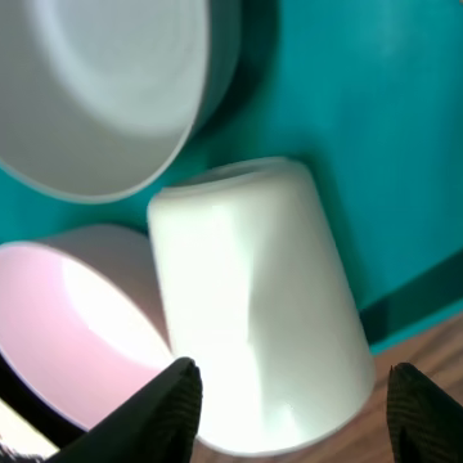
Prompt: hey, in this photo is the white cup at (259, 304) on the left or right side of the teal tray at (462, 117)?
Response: left

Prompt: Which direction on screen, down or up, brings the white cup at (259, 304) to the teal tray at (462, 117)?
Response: up

